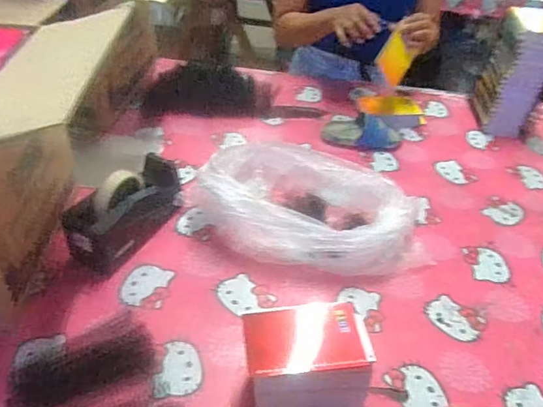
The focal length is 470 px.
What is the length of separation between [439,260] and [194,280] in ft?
1.35

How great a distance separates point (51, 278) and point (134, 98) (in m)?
0.51

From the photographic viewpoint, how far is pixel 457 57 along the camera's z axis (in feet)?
8.46

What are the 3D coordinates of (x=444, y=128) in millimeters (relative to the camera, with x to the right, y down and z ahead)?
(415, -180, 1128)

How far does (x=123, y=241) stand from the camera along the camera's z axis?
72.9cm

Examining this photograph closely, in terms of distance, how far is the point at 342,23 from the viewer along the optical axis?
1.08 m

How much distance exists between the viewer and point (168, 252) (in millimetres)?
765

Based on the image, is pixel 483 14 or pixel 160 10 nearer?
pixel 483 14

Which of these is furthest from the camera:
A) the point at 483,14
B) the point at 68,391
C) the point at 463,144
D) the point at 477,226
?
the point at 483,14

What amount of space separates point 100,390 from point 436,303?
496 millimetres

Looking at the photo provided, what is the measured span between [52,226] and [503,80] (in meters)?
0.97

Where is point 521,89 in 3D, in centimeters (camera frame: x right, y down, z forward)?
(55.7, -25.5, 104.2)

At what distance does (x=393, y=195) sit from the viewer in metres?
0.80

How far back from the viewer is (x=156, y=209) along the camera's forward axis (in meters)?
0.78

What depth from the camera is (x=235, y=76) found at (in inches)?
47.34

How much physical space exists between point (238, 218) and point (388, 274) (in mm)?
256

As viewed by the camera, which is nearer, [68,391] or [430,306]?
[68,391]

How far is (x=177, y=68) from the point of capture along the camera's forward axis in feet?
3.79

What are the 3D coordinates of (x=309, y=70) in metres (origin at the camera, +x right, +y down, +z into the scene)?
(0.107, -0.377, 1.338)

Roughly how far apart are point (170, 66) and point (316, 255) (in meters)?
0.66

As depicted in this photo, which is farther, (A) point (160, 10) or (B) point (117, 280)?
(A) point (160, 10)

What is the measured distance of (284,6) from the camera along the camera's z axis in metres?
1.28

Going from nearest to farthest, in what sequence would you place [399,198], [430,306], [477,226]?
[430,306] → [399,198] → [477,226]
